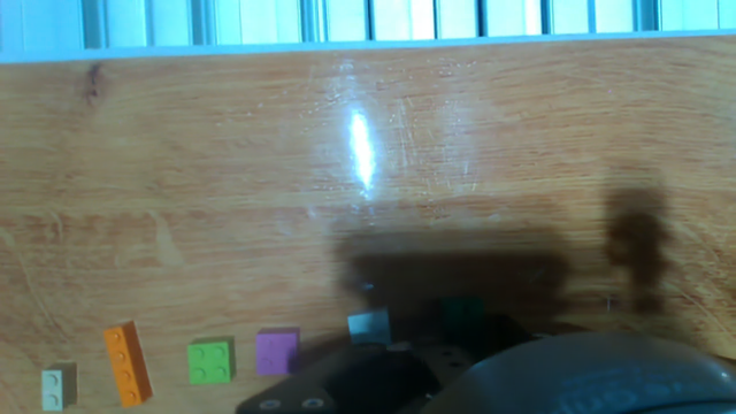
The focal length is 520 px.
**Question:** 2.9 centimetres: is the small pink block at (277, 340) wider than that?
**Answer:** No

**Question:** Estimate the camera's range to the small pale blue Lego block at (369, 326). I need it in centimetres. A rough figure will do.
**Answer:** 21 centimetres

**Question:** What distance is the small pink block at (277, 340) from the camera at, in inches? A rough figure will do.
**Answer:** 8 inches

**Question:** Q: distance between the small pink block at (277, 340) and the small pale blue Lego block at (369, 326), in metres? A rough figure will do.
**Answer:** 0.04 metres

